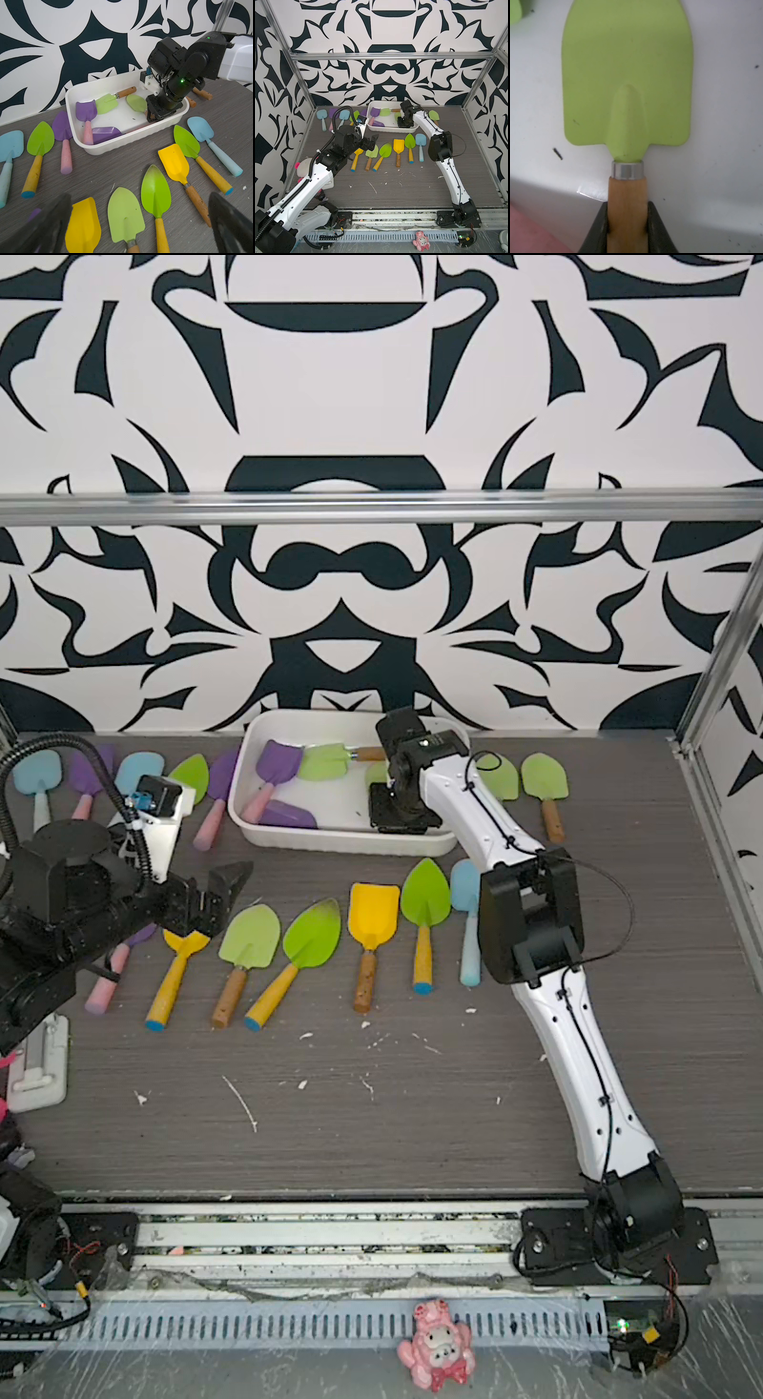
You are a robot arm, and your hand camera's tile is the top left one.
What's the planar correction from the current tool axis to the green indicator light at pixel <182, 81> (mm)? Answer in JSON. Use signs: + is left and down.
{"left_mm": -97, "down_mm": -24}
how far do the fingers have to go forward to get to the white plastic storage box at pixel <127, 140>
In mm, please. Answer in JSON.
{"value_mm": 256}
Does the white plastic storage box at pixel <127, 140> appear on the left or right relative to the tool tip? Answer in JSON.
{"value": "left"}
